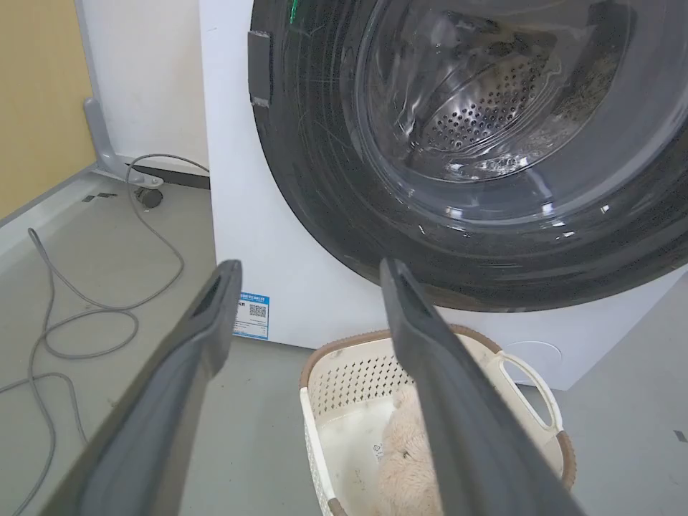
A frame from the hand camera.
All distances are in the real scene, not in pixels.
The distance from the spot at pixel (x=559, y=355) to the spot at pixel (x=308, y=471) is 42 cm.
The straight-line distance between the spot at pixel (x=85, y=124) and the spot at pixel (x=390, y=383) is 97 cm.
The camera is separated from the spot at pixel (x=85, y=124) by 85 cm.
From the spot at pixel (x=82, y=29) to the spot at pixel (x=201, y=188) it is 48 cm.
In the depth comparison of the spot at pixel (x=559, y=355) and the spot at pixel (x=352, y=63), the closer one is the spot at pixel (x=352, y=63).
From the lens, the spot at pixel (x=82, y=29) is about 76 cm away.
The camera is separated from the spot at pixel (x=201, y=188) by 104 cm.
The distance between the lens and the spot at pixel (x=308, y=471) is 50 cm.
